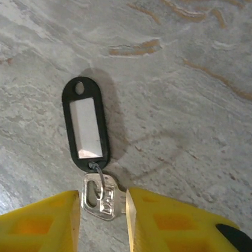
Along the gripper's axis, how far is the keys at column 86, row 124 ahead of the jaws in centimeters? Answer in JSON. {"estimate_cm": 3.7}
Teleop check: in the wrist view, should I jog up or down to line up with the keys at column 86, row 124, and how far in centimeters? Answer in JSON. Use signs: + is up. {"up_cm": 1.4}
